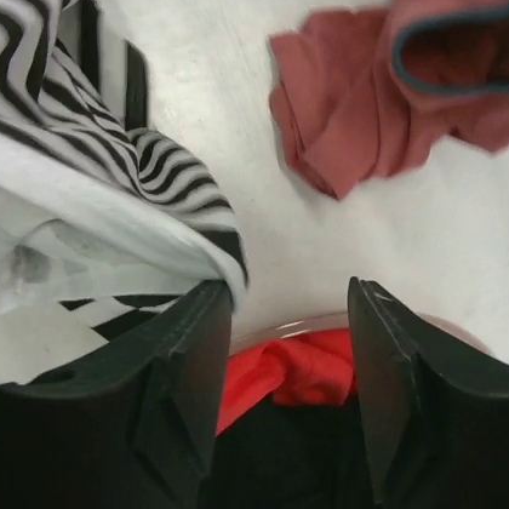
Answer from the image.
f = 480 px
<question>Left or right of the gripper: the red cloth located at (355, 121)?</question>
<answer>right</answer>
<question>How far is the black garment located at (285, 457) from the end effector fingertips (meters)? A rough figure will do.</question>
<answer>Around 0.29 meters, I'd say.</answer>
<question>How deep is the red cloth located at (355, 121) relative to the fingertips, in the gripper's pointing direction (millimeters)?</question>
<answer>243 millimeters forward.</answer>
